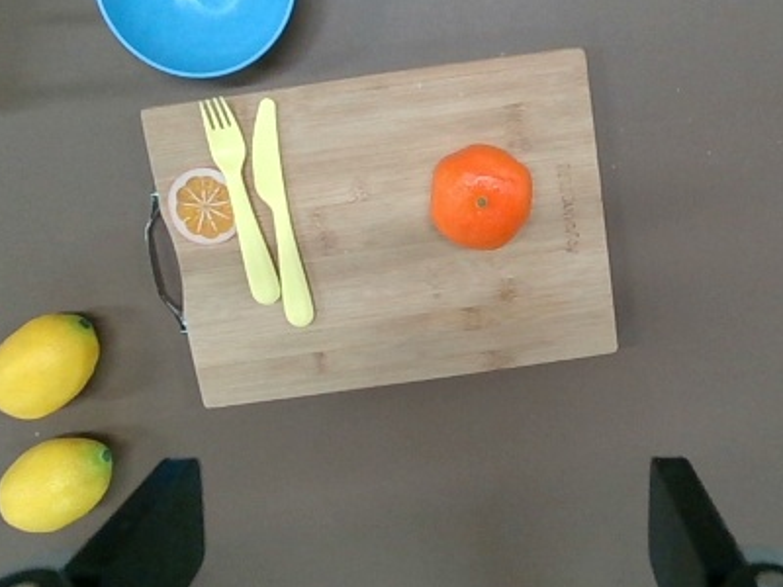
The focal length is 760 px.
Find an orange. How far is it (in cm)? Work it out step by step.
Position in the image: (480, 184)
Edges: (481, 145), (481, 247)
Size in the image = 247 - 145 = 102 px
Real size ≈ 7.1 cm
Depth = focal length · real size / size in the image = 760 · 7.1 / 102 = 52.9 cm
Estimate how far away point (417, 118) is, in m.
0.559
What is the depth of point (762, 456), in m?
0.626
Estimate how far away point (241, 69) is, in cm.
51.6
